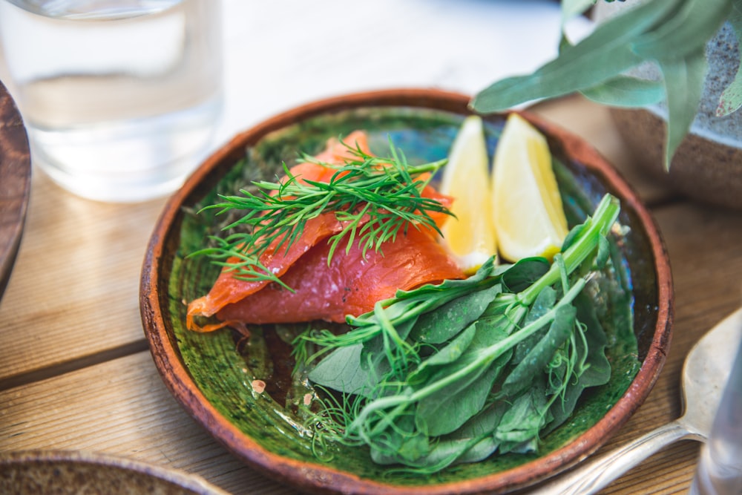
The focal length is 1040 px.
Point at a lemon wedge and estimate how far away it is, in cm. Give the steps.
Pixel: (470, 197)
Edge pixels: (468, 117), (470, 273)
Span in pixels = √((470 - 468)² + (273 - 117)²) = 156 px
Physical span ≈ 5.5 cm
Distance = focal length · physical span / span in pixels = 1040 · 5.5 / 156 = 36.7 cm
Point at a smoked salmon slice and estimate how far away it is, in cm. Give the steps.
Pixel: (306, 249)
Edge pixels: (188, 314), (451, 200)
Span in pixels = √((451 - 188)² + (314 - 200)²) = 287 px
Physical span ≈ 9.1 cm
Distance = focal length · physical span / span in pixels = 1040 · 9.1 / 287 = 33.0 cm
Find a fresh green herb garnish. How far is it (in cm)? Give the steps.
Pixel: (468, 360)
Edge pixels: (314, 431), (593, 300)
Span in pixels = √((593 - 314)² + (431 - 300)²) = 308 px
Physical span ≈ 8.9 cm
Distance = focal length · physical span / span in pixels = 1040 · 8.9 / 308 = 30.1 cm
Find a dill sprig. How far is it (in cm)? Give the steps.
Pixel: (345, 194)
Edge pixels: (191, 254), (445, 161)
Span in pixels = √((445 - 191)² + (254 - 161)²) = 270 px
Physical span ≈ 8.6 cm
Distance = focal length · physical span / span in pixels = 1040 · 8.6 / 270 = 33.1 cm
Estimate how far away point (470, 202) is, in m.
0.362
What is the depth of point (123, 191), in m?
0.398
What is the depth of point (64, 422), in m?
0.326
